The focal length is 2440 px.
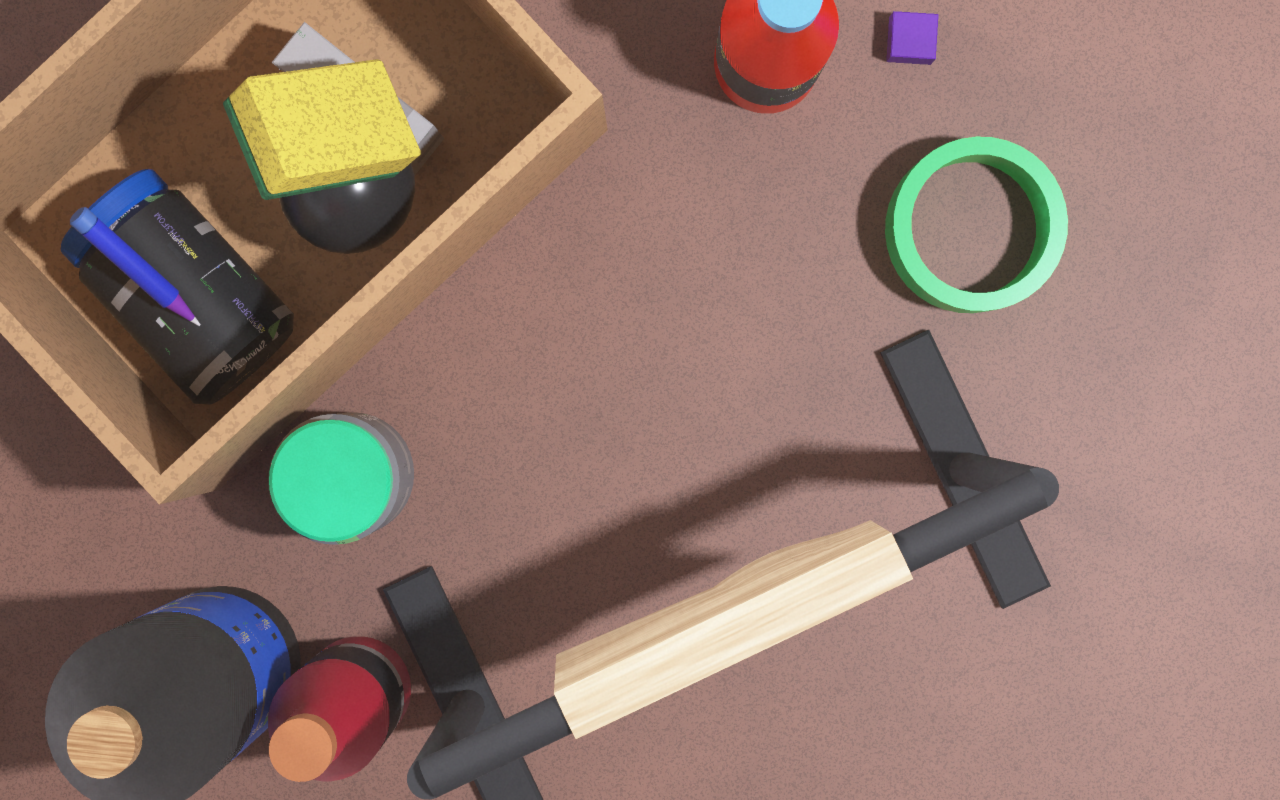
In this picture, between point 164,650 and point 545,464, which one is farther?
point 545,464

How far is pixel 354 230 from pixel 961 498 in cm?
37.4

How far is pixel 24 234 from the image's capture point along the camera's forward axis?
1379mm

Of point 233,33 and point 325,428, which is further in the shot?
point 233,33

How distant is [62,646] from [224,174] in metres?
0.283

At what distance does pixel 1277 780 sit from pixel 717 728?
319mm

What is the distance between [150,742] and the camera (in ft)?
3.608

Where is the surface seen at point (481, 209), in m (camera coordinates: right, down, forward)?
(-0.079, -0.096, 1.223)

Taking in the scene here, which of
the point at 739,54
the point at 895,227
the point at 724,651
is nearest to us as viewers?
the point at 724,651

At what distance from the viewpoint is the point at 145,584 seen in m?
1.384

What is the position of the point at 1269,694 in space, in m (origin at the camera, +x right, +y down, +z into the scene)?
(0.357, 0.167, 1.382)

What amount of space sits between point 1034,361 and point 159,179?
499 mm

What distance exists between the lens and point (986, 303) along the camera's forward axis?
1333 mm

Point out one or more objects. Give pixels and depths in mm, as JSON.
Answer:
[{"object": "jar", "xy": [200, 280], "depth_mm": 1309}]

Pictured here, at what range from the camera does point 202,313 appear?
1.306 metres

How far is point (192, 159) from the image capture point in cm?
137.9

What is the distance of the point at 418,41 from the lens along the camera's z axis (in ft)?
4.521

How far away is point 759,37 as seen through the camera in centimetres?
120.6
